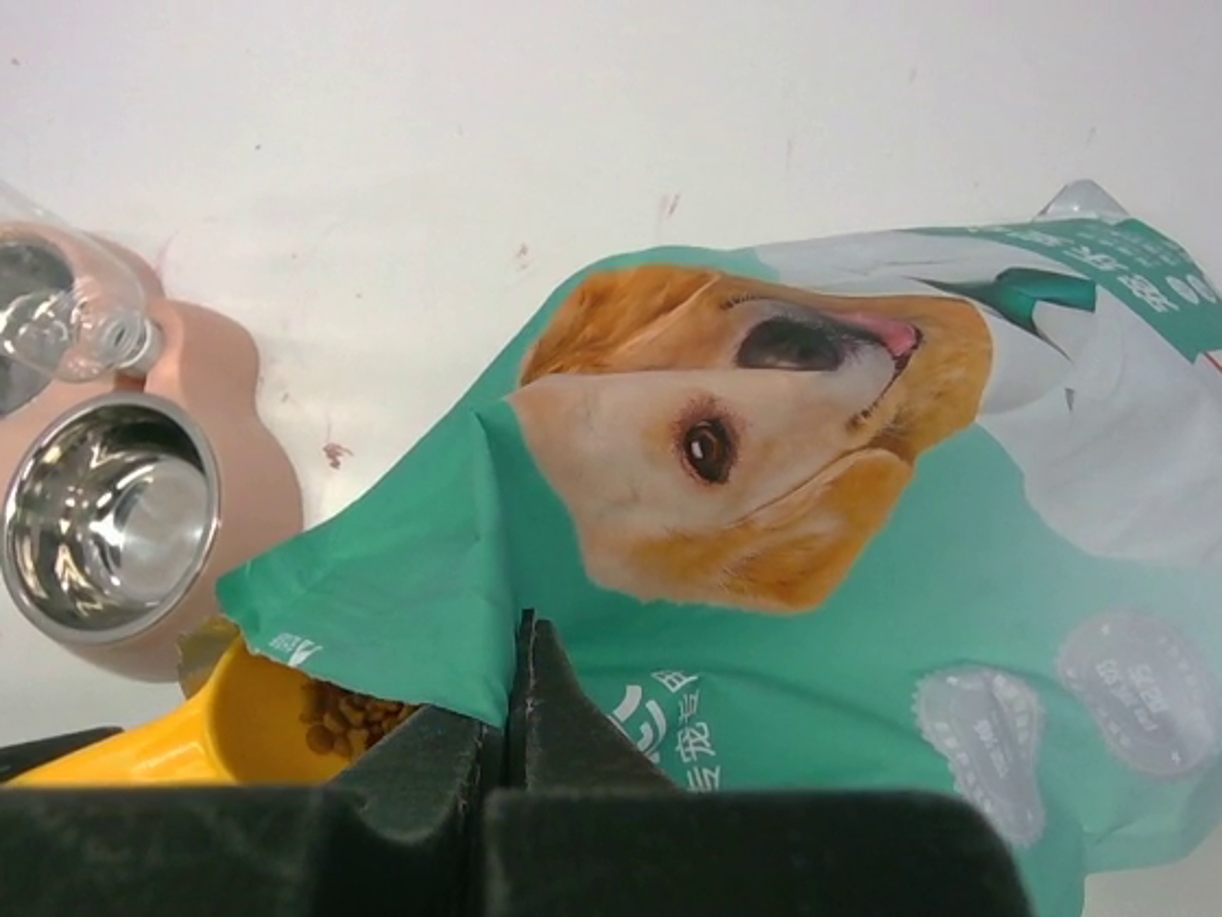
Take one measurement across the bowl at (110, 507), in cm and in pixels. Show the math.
Real size ≈ 13.4 cm
Opposite edges: (20, 609), (200, 429)
Size in pixels = √((200 - 20)² + (609 - 429)²) = 255 px
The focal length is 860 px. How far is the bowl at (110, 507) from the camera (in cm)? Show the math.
Depth = focal length · real size / size in pixels = 860 · 13.4 / 255 = 45.2 cm
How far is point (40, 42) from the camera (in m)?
0.602
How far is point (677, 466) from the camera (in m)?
0.187
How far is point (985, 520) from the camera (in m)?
0.229
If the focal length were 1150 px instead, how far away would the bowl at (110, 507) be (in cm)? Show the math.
Depth = focal length · real size / size in pixels = 1150 · 13.4 / 255 = 60.4 cm
